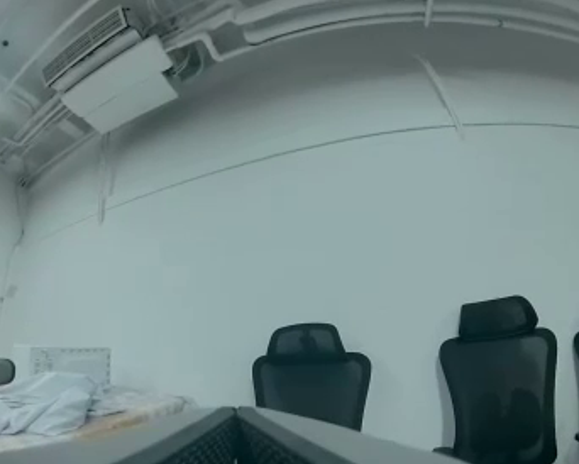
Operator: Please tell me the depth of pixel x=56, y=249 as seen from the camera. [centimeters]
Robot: 188.6 centimeters.
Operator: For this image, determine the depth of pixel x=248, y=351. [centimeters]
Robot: 116.4 centimeters.
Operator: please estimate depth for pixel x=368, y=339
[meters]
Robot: 1.081 meters.
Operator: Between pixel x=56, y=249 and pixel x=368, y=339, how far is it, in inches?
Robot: 108.6 inches.
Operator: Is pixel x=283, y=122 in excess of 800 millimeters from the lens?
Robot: Yes.
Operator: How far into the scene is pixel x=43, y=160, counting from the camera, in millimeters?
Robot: 2350 millimeters.
